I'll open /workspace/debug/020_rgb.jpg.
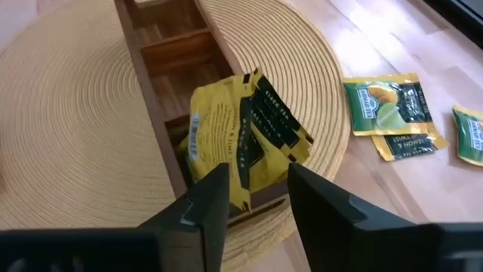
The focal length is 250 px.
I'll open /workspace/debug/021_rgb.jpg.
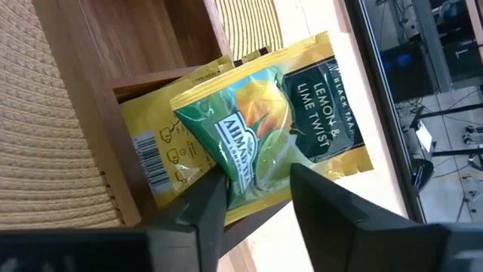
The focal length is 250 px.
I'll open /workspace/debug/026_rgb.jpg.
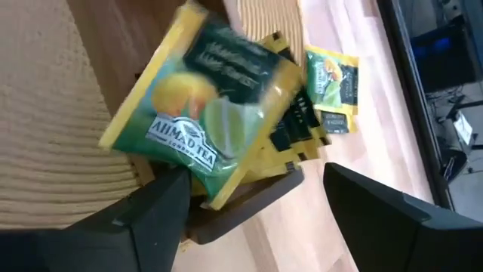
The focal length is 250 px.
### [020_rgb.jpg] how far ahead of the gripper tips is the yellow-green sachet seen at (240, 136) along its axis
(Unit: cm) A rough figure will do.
2 cm

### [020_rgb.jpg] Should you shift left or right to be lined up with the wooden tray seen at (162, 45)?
Left

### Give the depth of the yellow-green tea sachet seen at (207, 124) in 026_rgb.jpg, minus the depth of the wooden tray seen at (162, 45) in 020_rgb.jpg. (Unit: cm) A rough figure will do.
-11 cm

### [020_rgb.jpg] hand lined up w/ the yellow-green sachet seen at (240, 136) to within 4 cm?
Yes

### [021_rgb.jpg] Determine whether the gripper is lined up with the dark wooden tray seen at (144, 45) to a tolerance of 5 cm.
No

